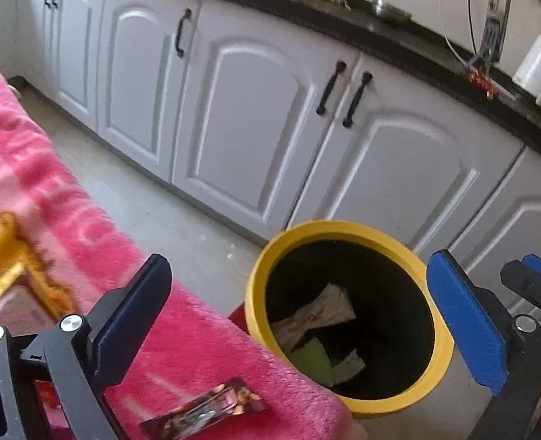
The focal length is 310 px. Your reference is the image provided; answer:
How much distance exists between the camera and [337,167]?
27.27 inches

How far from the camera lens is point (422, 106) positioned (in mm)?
529

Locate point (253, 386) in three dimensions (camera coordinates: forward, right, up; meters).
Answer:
(0.214, -0.014, -0.126)

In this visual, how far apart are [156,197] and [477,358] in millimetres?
1091

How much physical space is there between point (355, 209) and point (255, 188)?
27.2 centimetres

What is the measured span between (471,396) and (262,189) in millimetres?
972

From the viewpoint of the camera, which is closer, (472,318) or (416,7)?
(472,318)

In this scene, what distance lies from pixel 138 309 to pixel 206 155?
2.616 ft

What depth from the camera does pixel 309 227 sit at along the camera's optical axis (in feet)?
1.38

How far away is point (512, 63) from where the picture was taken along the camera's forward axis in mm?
752

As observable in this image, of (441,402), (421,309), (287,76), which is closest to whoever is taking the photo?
(421,309)

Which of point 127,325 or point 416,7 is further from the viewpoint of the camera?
point 416,7

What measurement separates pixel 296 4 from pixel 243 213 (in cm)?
58.3

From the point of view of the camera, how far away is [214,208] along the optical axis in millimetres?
958

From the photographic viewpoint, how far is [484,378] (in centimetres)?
6.6

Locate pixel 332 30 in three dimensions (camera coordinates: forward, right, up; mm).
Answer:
(506, 113, 353)

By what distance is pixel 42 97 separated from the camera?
1195 millimetres

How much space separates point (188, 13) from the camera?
0.62m

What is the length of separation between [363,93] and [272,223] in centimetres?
44.8

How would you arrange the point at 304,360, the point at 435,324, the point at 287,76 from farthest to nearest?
1. the point at 287,76
2. the point at 304,360
3. the point at 435,324

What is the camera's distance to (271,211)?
86.0 centimetres

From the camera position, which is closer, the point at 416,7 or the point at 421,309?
the point at 421,309

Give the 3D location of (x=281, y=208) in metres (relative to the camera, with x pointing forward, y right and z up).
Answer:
(0.838, 0.029, 0.030)
